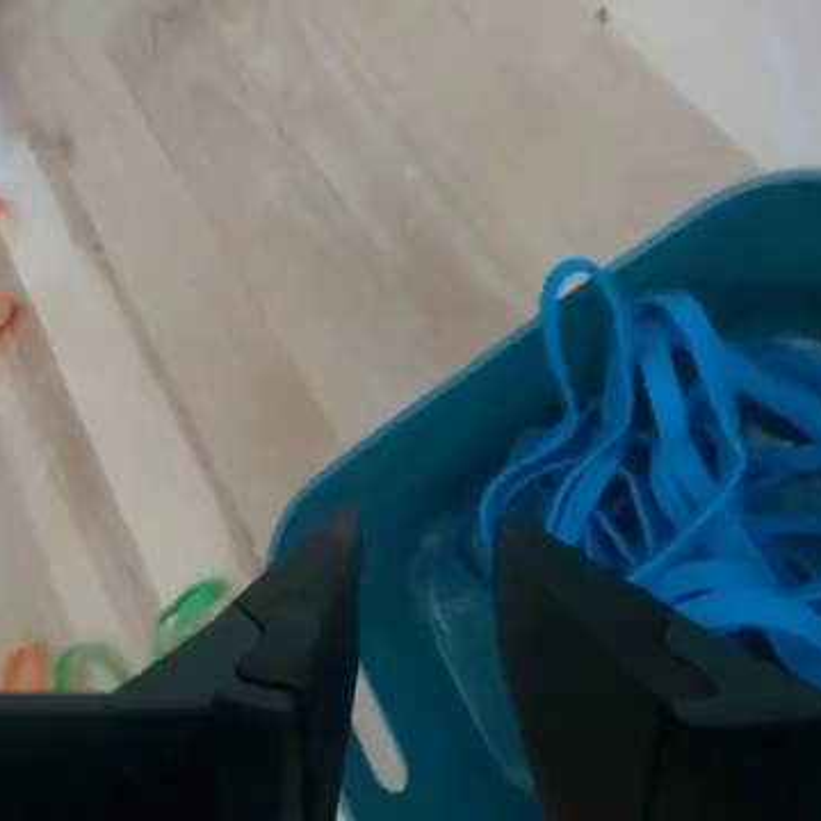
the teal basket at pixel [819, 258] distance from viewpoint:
14.5 centimetres.
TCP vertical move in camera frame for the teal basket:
Up.
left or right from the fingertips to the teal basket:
Right.
